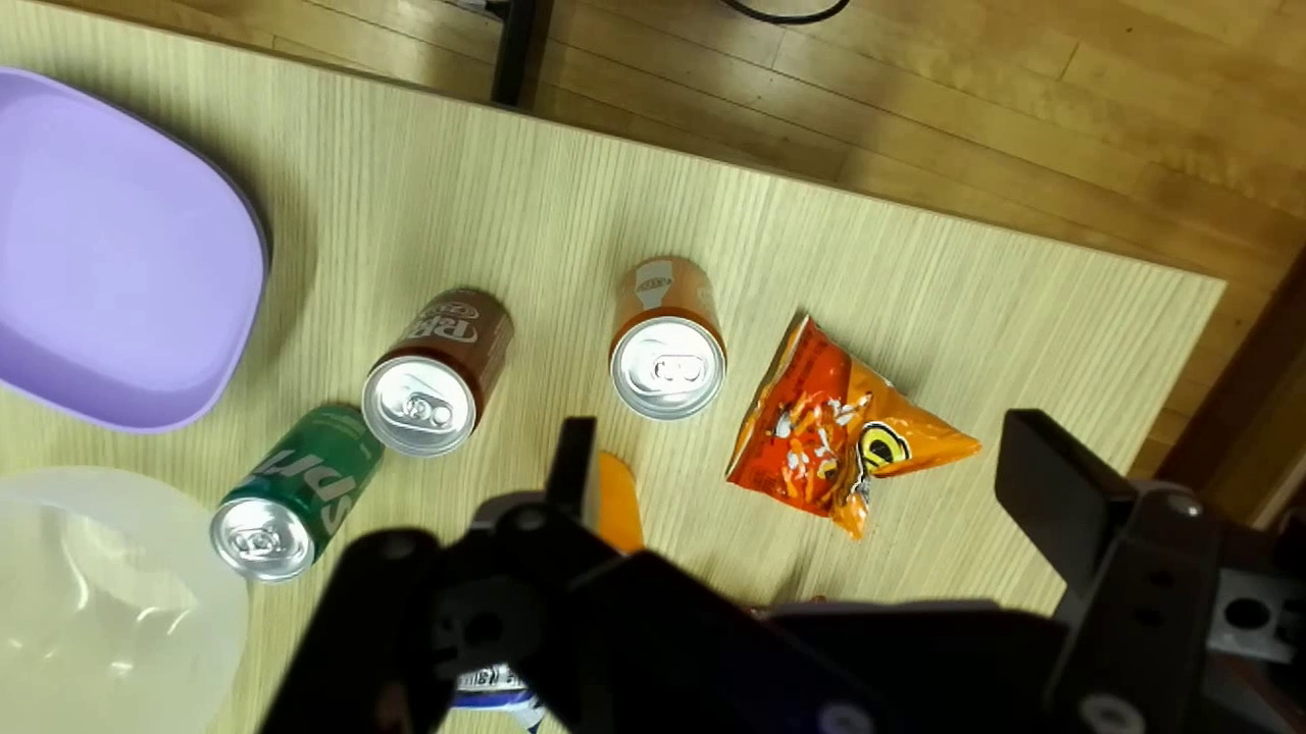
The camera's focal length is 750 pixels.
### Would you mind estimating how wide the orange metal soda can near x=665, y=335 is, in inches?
To fit around the orange metal soda can near x=665, y=335, the fingers should spread 2.0 inches.

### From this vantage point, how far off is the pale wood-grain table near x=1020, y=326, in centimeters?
The estimated depth of the pale wood-grain table near x=1020, y=326 from the camera is 44.7 centimeters.

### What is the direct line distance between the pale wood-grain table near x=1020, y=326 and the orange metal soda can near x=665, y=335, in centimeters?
A string stretched from the pale wood-grain table near x=1020, y=326 to the orange metal soda can near x=665, y=335 would measure 23.9 centimeters.

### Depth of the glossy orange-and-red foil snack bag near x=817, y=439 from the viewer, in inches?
Relative to the camera, the glossy orange-and-red foil snack bag near x=817, y=439 sits at a depth of 17.1 inches.

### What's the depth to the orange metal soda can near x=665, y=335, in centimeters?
The distance between the lens and the orange metal soda can near x=665, y=335 is 34.0 centimeters.

